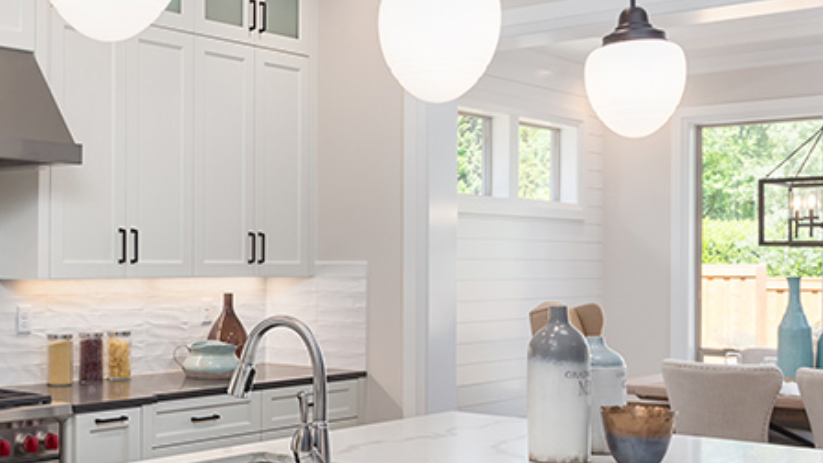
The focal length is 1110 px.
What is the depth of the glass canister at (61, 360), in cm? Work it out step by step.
Edge pixels: (59, 333), (59, 386)
Actual size ≈ 20.8 cm
Size in the image = 386 − 333 = 53 px
Distance = focal length × actual size ÷ size in the image = 1110 × 20.8 ÷ 53 = 435.6 cm
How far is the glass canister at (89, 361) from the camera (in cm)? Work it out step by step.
Edge pixels: (91, 333), (91, 382)
Actual size ≈ 19.8 cm
Size in the image = 382 − 333 = 49 px
Distance = focal length × actual size ÷ size in the image = 1110 × 19.8 ÷ 49 = 448.5 cm
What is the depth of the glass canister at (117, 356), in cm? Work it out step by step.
Edge pixels: (118, 331), (117, 380)
Actual size ≈ 20.3 cm
Size in the image = √((118 − 117)² + (380 − 331)²) = 49 px
Distance = focal length × actual size ÷ size in the image = 1110 × 20.3 ÷ 49 = 459.9 cm
